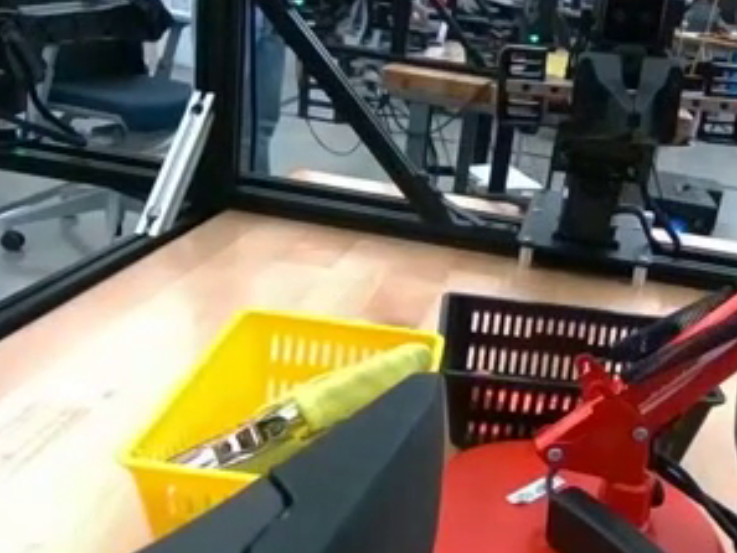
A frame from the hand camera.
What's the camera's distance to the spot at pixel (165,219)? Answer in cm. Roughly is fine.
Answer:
73 cm.
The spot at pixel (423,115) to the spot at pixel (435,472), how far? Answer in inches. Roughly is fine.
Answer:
78 in.
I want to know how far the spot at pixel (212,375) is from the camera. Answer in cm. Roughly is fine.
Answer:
40 cm.
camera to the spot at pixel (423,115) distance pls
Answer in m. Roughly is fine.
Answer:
2.02 m.
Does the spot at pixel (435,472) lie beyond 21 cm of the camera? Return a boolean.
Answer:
False
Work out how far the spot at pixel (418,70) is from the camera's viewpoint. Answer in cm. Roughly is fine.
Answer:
202 cm.
